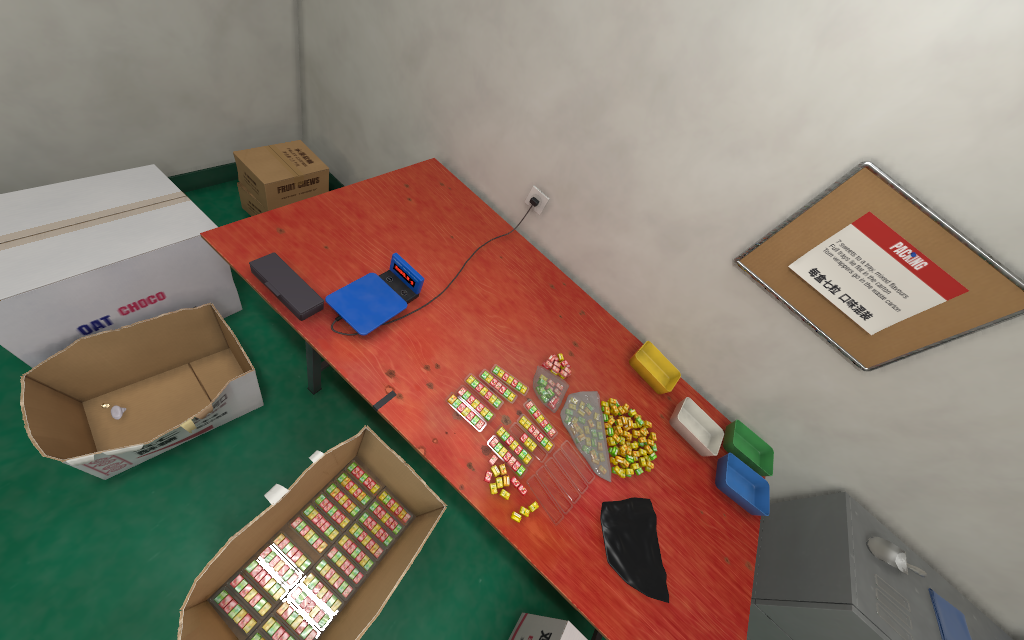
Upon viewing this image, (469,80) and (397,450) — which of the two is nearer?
(469,80)

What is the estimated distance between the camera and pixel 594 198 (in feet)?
4.26

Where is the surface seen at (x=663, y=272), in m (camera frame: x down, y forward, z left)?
(-0.170, 1.298, -0.542)

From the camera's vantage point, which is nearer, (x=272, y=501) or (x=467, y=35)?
(x=272, y=501)

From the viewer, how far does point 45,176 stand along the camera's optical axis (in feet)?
4.46

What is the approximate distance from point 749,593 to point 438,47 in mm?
2061

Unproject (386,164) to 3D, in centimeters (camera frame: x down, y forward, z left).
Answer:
(-77.3, 180.4, 62.4)

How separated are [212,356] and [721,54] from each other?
1.98 metres

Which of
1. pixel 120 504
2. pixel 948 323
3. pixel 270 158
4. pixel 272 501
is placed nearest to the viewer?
pixel 272 501

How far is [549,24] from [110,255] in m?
1.45

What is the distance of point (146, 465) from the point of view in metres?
1.21

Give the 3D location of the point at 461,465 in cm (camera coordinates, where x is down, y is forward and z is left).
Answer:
(37.3, 93.0, 12.9)

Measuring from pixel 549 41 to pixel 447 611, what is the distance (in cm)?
196.1

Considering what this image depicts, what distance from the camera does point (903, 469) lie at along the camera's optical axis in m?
1.19

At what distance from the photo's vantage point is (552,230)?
4.809ft

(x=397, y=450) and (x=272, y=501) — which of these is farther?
(x=397, y=450)

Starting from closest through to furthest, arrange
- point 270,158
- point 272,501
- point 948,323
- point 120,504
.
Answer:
point 272,501 → point 948,323 → point 120,504 → point 270,158

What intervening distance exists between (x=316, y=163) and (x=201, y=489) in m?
1.47

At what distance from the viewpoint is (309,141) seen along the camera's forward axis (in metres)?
2.06

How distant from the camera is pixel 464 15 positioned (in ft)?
4.00

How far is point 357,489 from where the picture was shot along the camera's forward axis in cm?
115.3

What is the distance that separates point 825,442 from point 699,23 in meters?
1.40

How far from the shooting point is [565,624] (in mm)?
1149
